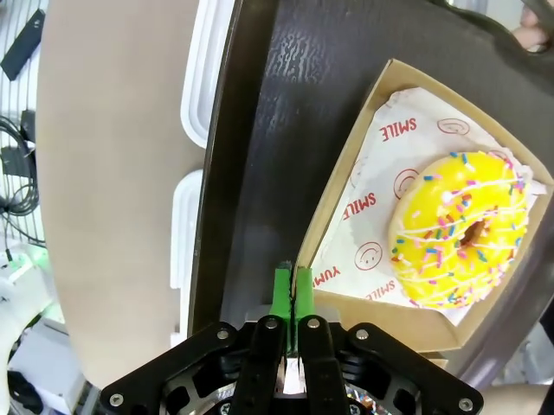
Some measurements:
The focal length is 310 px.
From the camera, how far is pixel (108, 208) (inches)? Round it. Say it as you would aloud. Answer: sixteen inches
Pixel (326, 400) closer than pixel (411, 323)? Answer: yes
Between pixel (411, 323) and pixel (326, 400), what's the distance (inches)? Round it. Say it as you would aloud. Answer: five inches
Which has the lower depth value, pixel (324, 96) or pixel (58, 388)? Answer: pixel (324, 96)
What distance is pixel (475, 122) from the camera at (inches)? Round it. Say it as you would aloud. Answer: five inches
